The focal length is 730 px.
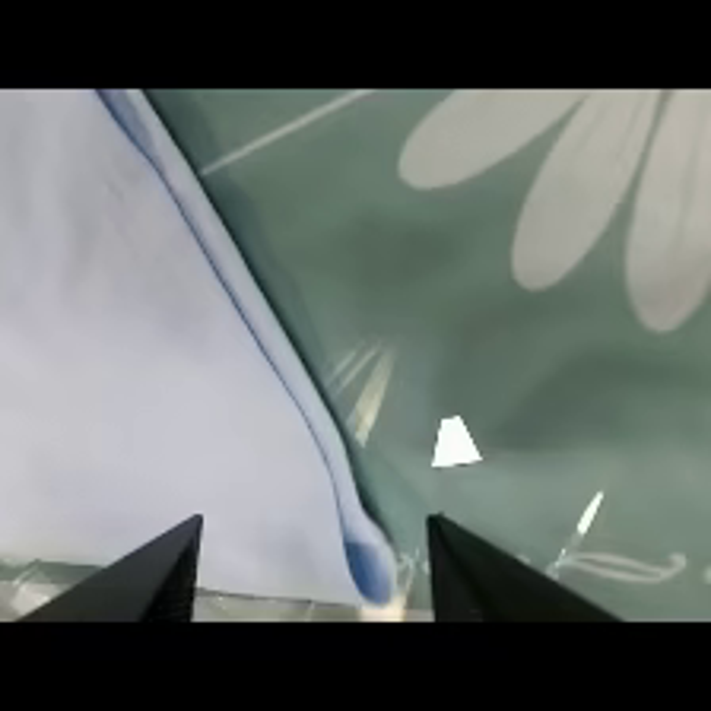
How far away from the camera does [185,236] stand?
15.8 cm

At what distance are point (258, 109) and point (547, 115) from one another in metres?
0.05

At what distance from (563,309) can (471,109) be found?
0.04 metres

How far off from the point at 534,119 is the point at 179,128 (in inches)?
2.67

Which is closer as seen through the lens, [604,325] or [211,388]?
[604,325]

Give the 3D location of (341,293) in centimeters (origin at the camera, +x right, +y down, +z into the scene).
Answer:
(0.7, -2.1, 14.8)

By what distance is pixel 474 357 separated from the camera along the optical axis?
0.14 metres

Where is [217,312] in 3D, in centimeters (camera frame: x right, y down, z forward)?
(-2.1, -1.9, 16.8)

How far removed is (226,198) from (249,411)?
0.06 metres

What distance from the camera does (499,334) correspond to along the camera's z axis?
0.448ft

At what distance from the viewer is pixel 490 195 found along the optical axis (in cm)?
11.9

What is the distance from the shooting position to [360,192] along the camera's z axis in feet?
0.43

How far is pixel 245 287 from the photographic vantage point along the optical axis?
0.520 ft

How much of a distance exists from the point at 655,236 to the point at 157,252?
0.338 ft

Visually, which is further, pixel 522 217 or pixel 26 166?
pixel 26 166

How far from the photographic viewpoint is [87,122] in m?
0.15

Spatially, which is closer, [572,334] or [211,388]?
[572,334]

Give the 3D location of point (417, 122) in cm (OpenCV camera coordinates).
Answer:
(1.8, -4.4, 11.8)

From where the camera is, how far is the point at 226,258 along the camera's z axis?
0.16 meters

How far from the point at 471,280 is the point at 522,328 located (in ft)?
0.04

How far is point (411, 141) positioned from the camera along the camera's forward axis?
0.394ft
